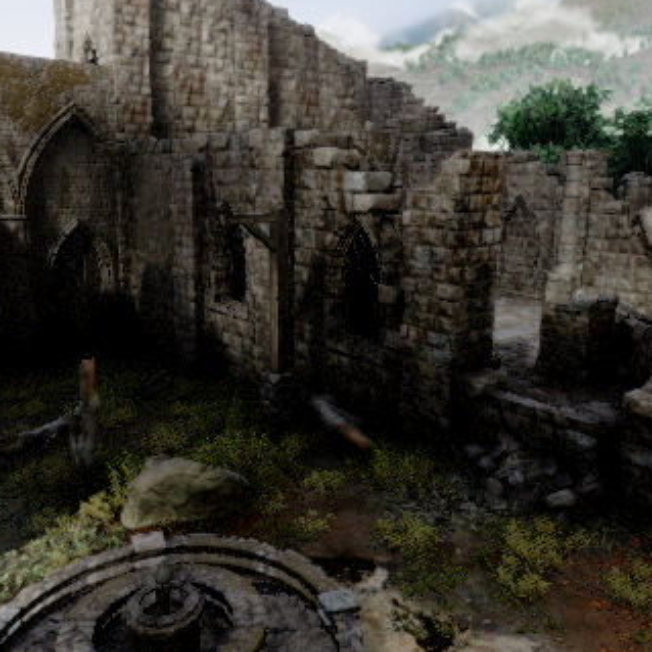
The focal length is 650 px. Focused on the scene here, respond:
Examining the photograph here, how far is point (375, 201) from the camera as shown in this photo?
13974 mm

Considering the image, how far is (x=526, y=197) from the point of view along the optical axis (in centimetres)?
2708

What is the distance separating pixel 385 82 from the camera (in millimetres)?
38802

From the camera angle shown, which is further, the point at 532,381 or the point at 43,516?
the point at 532,381

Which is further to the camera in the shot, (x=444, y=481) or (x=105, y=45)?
(x=105, y=45)

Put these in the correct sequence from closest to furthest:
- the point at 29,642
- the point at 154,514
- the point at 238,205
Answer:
the point at 29,642, the point at 154,514, the point at 238,205

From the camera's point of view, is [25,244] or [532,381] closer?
[532,381]

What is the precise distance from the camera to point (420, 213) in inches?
497

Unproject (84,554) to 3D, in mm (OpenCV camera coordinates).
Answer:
(-3435, 3218, 9628)

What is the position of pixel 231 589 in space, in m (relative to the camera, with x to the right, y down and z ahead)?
(-1.03, 2.88, 7.46)

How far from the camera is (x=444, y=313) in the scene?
1252 centimetres

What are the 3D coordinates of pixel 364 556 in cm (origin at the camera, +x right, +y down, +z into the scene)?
(55, 316, 930)

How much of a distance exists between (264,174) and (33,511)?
9243 millimetres

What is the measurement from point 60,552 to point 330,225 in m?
8.81

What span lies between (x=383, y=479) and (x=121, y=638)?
5.65 m

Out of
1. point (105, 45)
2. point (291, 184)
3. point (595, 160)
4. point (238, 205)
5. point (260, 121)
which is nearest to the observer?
point (291, 184)

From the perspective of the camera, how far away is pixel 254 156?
17119mm

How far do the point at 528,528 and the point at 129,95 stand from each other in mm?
19942

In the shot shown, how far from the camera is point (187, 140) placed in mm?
19760

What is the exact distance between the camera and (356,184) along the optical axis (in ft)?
46.7

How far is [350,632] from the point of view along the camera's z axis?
23.6 feet

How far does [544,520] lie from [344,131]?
23.5 metres

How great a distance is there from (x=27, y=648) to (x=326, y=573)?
332 centimetres
